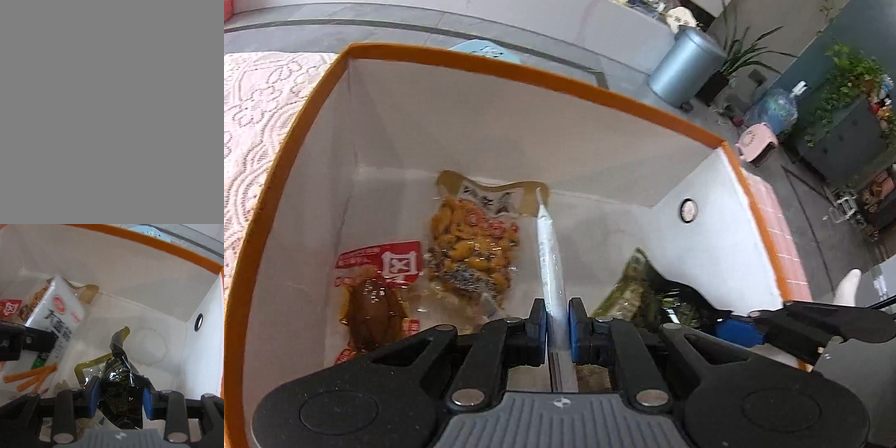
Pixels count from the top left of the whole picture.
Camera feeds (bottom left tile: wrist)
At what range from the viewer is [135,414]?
122mm

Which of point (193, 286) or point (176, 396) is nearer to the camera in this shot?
point (176, 396)

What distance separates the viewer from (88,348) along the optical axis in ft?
0.785

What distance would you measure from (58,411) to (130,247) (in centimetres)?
18.6

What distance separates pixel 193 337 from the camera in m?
0.221

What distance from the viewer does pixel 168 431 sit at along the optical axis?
0.195 ft

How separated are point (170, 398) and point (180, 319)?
198 mm

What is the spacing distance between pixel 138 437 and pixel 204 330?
6.54 inches

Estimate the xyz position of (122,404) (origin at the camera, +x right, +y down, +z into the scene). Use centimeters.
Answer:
(0.7, 4.6, 12.4)

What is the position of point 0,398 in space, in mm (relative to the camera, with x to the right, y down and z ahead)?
(-95, 53, 141)

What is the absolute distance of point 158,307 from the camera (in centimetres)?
26.3

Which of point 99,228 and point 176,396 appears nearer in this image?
point 176,396

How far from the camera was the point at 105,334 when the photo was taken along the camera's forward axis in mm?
251

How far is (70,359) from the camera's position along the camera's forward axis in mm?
230

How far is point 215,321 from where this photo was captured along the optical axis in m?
0.166

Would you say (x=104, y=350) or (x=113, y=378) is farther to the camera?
(x=104, y=350)

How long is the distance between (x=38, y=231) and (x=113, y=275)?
12.1 centimetres
